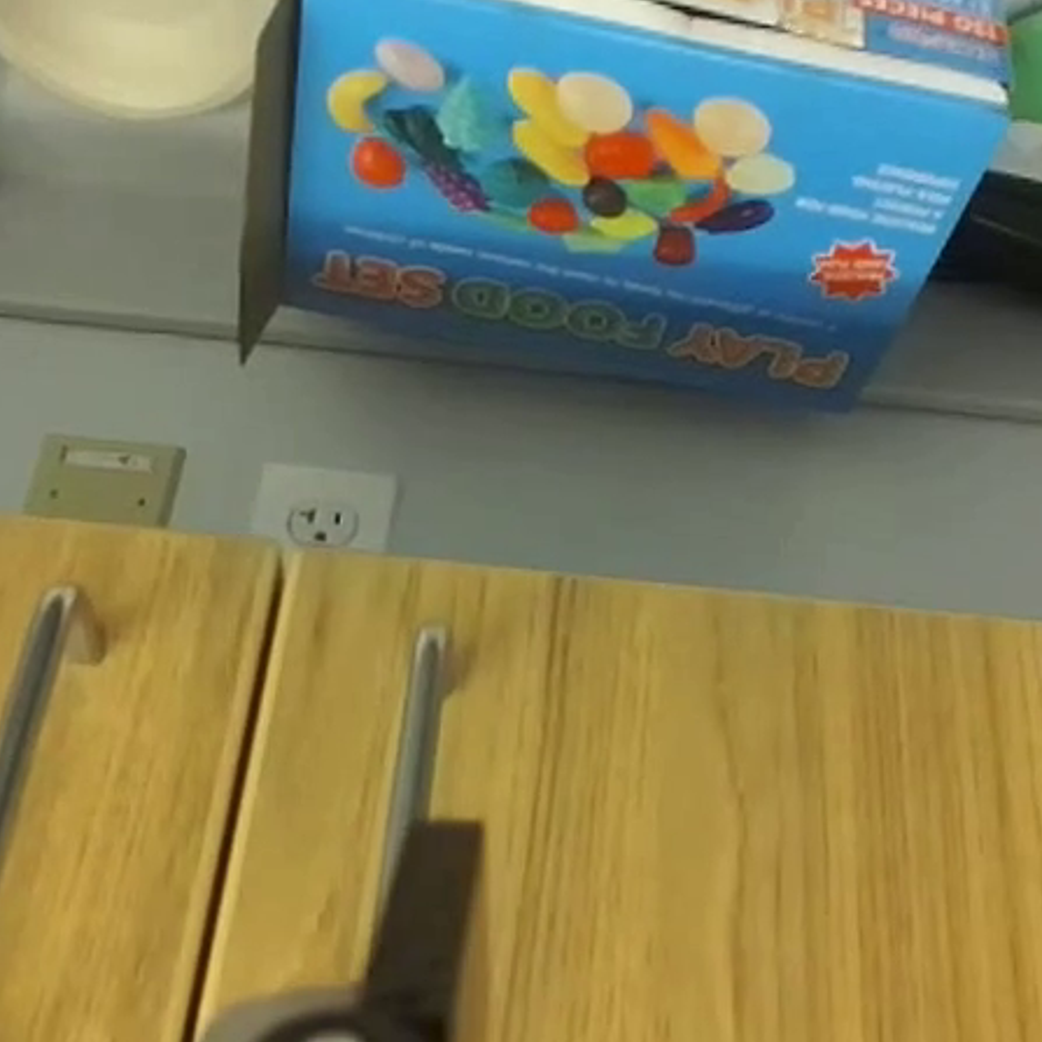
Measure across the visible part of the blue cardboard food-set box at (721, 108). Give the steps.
True size ≈ 29.1 cm
Edges: (265, 61), (998, 137)
Size in pixels = √((998 - 265)² + (137 - 61)²) = 737 px
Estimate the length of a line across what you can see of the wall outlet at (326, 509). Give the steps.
True size ≈ 6.6 cm
Edges: (258, 503), (393, 515)
Size in pixels = √((393 - 258)² + (515 - 503)²) = 136 px
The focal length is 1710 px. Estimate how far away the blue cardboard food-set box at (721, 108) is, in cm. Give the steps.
Distance = focal length × true size / size in pixels = 1710 × 29.1 / 737 = 67.5 cm
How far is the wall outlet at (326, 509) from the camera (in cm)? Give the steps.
Distance = focal length × true size / size in pixels = 1710 × 6.6 / 136 = 83.0 cm
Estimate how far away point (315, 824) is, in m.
0.357
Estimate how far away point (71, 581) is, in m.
0.382
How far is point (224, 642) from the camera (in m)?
0.380
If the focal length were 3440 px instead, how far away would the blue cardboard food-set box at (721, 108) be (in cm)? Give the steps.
Distance = focal length × true size / size in pixels = 3440 × 29.1 / 737 = 135.8 cm
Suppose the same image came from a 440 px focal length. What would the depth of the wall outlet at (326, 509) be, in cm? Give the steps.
Distance = focal length × true size / size in pixels = 440 × 6.6 / 136 = 21.4 cm
